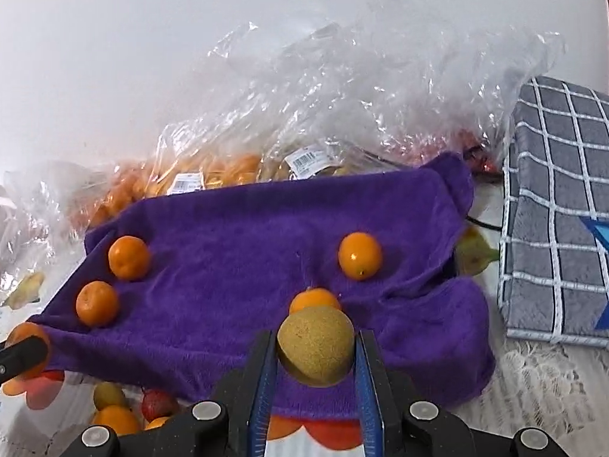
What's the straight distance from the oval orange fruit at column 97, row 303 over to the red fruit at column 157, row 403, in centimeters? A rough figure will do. They're about 12 cm apart.
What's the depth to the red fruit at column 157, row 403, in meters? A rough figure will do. Estimated at 0.19 m.
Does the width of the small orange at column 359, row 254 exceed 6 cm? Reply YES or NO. NO.
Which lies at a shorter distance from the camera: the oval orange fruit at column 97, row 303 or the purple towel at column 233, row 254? The oval orange fruit is nearer the lens.
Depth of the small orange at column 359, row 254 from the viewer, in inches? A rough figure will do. Looks like 10 in.
